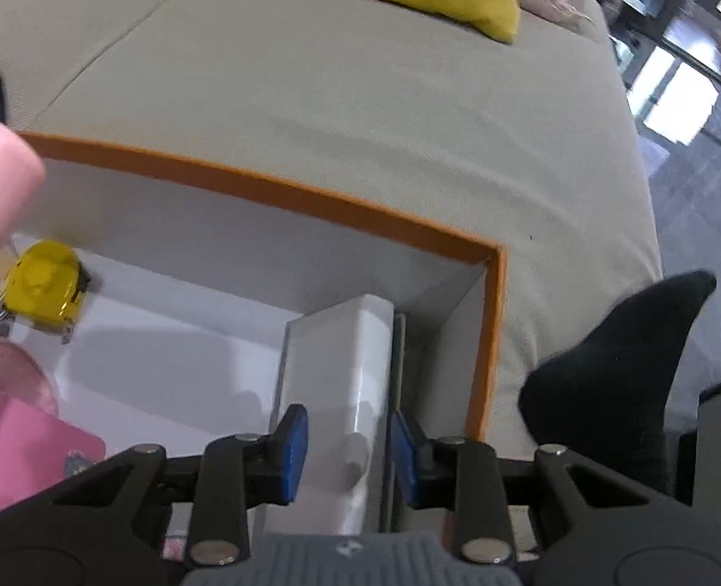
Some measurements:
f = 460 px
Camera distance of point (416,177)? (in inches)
12.6 inches.
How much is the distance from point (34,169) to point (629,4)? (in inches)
83.2 inches.
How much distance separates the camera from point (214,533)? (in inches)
2.3 inches.
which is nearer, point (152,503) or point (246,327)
Point (152,503).
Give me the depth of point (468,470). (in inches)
3.2 inches.
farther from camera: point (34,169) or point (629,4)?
Point (629,4).
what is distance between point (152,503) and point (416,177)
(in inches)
11.4 inches.
